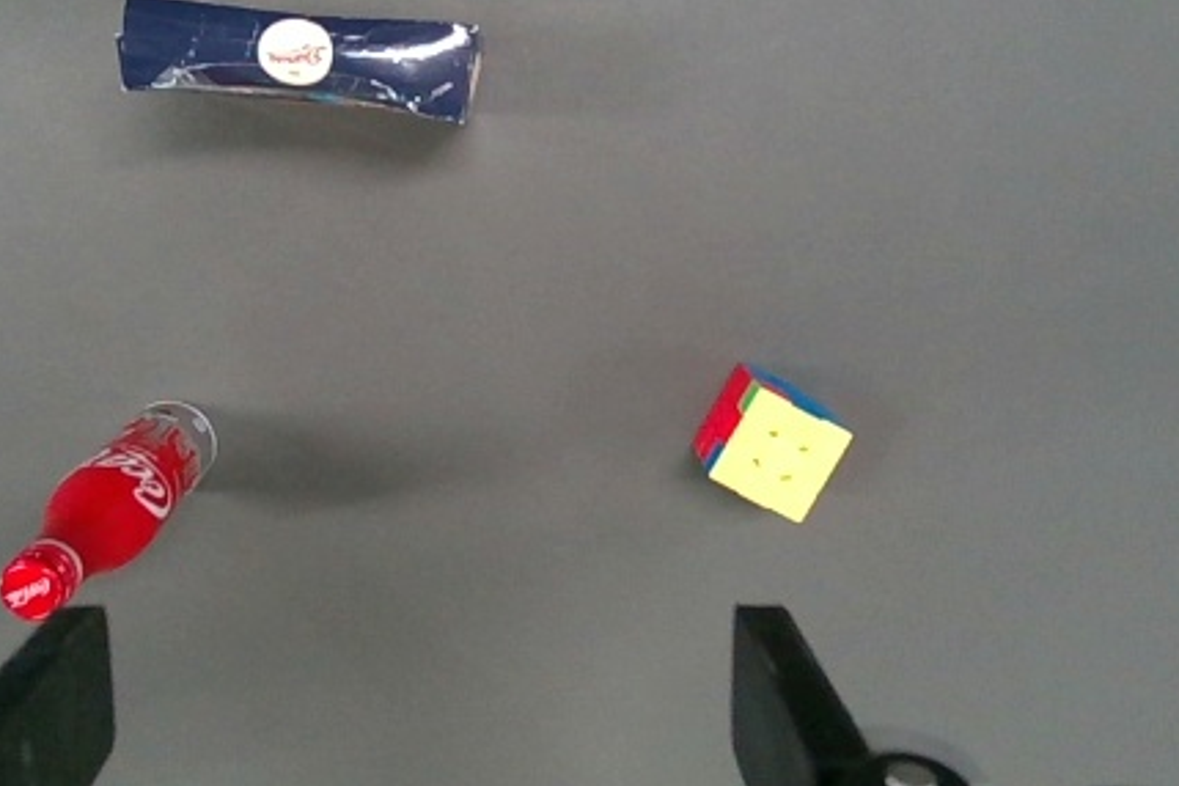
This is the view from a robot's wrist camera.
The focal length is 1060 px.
Q1. I'm curious how wide the colour cube near (x=773, y=446) is. (Unit: centimeters) No need to be exact.
A1. Approximately 7 cm

Q2. distance from camera to the bottle near (x=119, y=496) in centimeters? No need to be exact.
A2. Approximately 51 cm

